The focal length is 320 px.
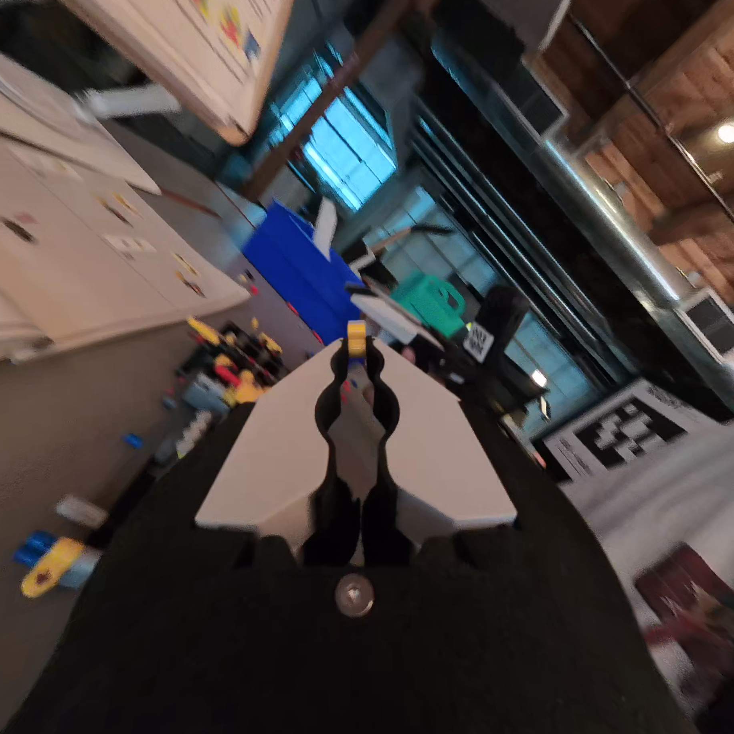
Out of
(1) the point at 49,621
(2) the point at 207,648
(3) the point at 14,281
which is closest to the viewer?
(2) the point at 207,648

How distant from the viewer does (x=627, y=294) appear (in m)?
4.68

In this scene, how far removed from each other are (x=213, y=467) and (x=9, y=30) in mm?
1601

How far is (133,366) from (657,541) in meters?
0.47

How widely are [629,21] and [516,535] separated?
4228 millimetres

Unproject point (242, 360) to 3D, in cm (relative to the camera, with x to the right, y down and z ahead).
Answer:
(-9.3, -0.5, 24.0)

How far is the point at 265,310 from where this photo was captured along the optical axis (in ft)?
1.49

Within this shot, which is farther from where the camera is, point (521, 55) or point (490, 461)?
point (521, 55)

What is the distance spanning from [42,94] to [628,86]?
3342 mm

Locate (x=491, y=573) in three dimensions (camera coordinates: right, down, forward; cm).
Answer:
(2.1, 3.5, 5.5)

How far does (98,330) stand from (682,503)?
531mm

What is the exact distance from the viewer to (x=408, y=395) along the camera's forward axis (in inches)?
3.87

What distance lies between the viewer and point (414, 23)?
4029 mm

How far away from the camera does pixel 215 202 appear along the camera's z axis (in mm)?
631

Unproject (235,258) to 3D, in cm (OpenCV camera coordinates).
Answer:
(-20.6, -16.8, 50.0)

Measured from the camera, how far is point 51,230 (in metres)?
0.23

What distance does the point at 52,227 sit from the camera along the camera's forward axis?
0.23 meters

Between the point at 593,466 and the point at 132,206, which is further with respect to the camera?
the point at 593,466

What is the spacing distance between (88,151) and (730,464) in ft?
2.55

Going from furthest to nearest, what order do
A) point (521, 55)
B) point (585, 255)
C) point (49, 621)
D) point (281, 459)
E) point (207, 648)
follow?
point (585, 255) > point (521, 55) > point (49, 621) > point (281, 459) > point (207, 648)

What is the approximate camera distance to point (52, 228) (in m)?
0.23

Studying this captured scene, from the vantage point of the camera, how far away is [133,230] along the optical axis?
1.050ft
